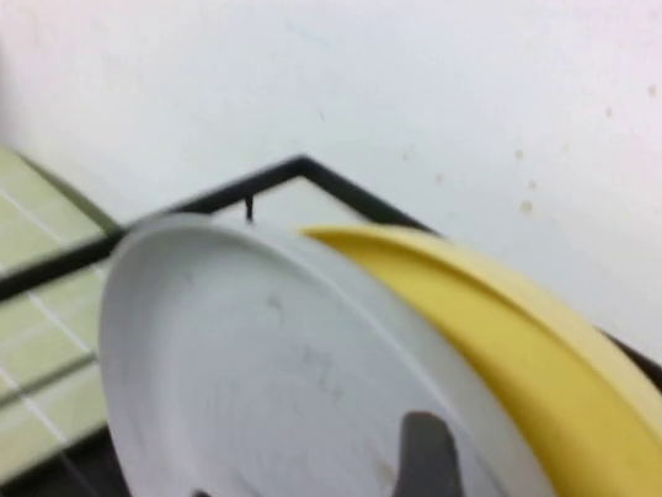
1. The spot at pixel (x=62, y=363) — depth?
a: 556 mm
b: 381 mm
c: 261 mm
b
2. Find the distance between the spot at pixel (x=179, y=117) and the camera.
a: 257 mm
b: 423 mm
b
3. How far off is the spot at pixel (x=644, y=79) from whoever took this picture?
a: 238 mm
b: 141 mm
a
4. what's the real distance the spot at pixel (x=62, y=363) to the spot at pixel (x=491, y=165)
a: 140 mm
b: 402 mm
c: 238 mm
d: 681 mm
c
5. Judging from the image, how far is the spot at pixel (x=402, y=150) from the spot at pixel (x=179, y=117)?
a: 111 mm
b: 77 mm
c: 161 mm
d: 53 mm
c
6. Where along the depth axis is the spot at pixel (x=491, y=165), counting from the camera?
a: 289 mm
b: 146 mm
a
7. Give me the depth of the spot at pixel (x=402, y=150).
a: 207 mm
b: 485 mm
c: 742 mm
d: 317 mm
d
